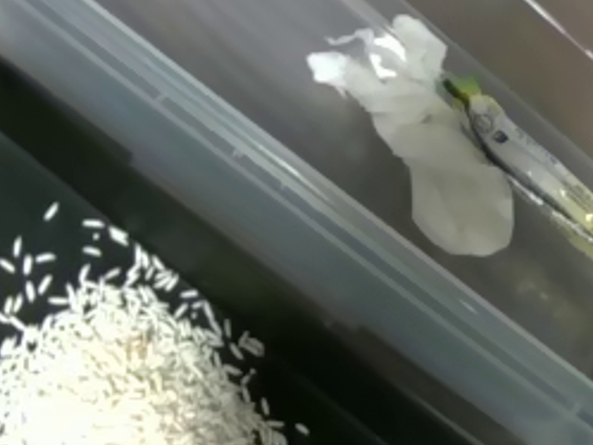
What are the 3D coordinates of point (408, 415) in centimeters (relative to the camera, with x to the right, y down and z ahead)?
(4.2, 7.3, 28.7)

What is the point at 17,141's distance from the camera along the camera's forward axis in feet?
0.986

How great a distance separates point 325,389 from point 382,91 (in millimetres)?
117

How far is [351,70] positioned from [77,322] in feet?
0.455

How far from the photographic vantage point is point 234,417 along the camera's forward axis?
0.285 meters

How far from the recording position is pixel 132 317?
0.951 feet

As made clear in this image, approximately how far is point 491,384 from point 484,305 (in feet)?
0.198

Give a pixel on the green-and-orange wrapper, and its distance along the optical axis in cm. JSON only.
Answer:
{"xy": [584, 220], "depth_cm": 29.8}

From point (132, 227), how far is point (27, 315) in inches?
1.81

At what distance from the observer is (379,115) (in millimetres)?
306

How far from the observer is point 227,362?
291 millimetres

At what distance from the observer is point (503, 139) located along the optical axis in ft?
0.967

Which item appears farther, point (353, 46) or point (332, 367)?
point (353, 46)

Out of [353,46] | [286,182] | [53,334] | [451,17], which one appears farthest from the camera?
[451,17]

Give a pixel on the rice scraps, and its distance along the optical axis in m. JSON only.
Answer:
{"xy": [120, 434], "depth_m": 0.275}

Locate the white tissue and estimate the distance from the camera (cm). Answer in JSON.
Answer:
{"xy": [441, 146], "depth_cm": 29.6}

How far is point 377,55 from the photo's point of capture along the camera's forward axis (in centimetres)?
31.0

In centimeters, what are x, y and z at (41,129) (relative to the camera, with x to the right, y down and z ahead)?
(-8.4, -3.1, 29.1)

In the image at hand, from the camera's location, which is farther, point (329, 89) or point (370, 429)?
point (329, 89)

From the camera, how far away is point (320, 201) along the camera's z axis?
0.214 meters
